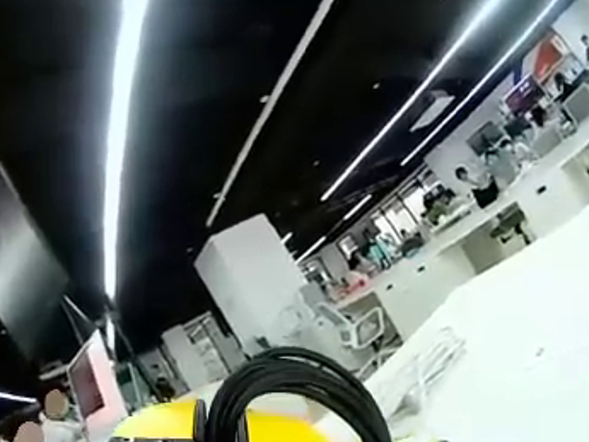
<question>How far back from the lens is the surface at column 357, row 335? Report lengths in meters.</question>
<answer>Approx. 3.3 m</answer>
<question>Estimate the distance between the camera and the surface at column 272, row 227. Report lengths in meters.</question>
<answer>Approx. 5.5 m</answer>
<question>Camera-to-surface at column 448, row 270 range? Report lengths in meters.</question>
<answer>Approx. 2.7 m</answer>
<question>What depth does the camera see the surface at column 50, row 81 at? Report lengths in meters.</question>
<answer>Approx. 1.9 m</answer>
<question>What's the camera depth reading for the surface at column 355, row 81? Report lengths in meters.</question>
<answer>Approx. 3.9 m</answer>
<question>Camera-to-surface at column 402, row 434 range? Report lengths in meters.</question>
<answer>Approx. 0.4 m</answer>
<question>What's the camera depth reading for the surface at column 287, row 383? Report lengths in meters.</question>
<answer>Approx. 0.1 m</answer>
